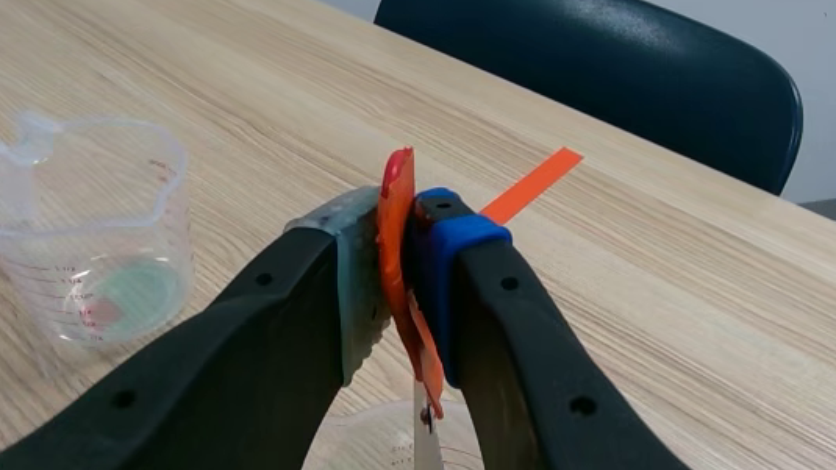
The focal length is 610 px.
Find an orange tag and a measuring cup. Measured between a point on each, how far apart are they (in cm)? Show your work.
Orange tag: pixel (388, 241), depth ≈ 11.0 cm
Measuring cup: pixel (75, 205), depth ≈ 33.6 cm
Offset across the image ≈ 20.1 cm
Depth offset = 33.6 - 11.0 = 22.6 cm
Straight-line distance = √(offset across the image² + depth offset²) = √(20.1² + 22.6²) = 30.2 cm
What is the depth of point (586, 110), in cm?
59.2
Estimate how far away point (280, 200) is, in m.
0.413
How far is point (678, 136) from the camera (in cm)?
54.1
